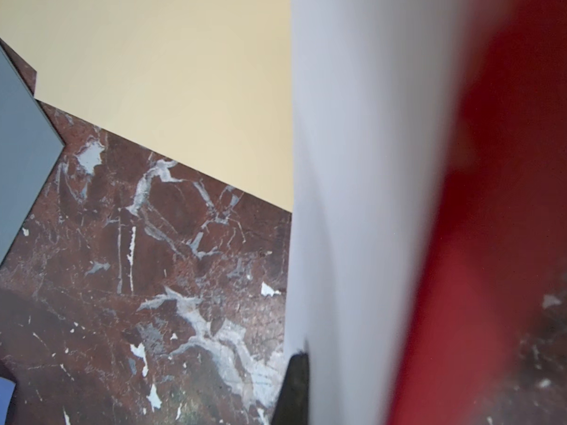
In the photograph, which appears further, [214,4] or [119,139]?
[119,139]

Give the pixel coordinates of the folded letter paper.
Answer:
[362, 149]

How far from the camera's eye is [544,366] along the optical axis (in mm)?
96

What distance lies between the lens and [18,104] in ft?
0.641

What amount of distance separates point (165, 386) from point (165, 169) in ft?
0.341

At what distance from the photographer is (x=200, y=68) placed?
0.135 m

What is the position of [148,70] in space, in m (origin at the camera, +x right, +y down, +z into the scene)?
(-0.063, -0.062, 0.148)

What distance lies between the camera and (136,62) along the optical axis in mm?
150

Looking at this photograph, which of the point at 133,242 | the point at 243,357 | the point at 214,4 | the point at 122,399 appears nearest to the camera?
the point at 214,4

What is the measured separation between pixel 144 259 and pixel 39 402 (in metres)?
0.145

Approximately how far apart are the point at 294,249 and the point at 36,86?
0.176 m

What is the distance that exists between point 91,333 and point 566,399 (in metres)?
0.221

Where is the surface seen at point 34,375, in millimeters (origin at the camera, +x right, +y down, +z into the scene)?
(-162, 99, 228)

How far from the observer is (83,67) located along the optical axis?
0.167m

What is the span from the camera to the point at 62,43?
171 mm

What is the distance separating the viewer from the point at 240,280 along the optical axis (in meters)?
0.143

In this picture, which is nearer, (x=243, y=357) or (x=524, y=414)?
(x=524, y=414)

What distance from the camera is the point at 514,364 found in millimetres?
99
